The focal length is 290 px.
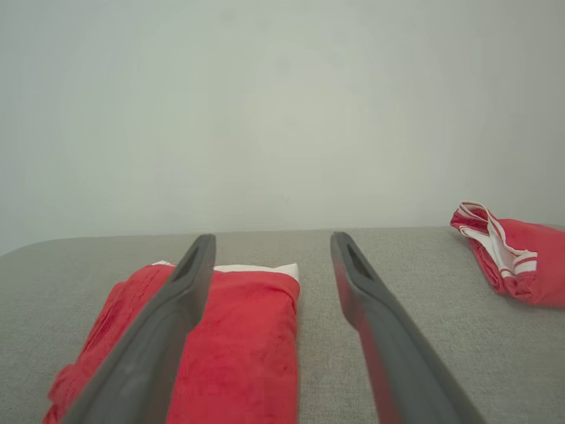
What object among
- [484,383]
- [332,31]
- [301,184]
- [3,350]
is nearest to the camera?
[484,383]

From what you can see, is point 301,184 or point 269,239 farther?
point 301,184

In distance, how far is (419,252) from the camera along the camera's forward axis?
1.235 feet

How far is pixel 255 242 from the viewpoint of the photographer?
1.425ft

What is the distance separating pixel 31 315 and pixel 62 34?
600mm

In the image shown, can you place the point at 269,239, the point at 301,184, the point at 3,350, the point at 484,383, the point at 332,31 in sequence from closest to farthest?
the point at 484,383 → the point at 3,350 → the point at 269,239 → the point at 332,31 → the point at 301,184

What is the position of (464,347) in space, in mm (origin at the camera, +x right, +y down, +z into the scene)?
(150, 111, 227)

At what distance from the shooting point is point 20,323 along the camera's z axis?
11.36 inches

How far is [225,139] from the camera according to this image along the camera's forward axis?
2.056 ft

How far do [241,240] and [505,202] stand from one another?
0.54 metres

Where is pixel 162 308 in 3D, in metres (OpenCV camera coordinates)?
(-0.031, 0.025, 0.073)

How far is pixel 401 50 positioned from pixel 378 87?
6.8cm

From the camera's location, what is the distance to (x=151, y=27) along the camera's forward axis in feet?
1.90

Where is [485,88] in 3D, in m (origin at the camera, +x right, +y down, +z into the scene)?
(0.363, -0.222, 0.525)

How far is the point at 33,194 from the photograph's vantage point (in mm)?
742

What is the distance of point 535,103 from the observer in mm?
518

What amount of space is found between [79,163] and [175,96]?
0.30 meters

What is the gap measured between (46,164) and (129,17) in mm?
404

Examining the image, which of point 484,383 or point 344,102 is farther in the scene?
point 344,102

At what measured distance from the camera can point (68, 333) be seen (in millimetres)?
269

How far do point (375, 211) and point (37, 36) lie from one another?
810 millimetres

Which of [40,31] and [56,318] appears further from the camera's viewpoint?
[40,31]

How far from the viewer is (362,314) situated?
7.7cm
